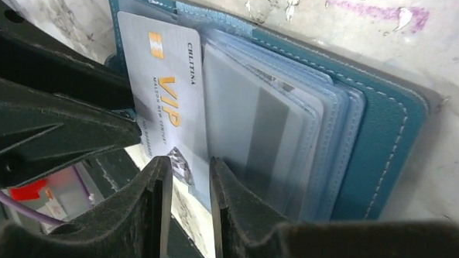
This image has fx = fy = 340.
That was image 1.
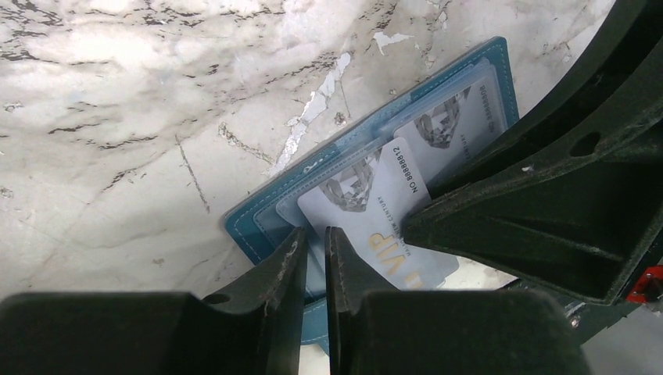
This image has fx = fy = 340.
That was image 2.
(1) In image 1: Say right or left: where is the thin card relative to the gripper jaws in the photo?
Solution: Left.
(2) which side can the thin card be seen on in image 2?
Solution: Right.
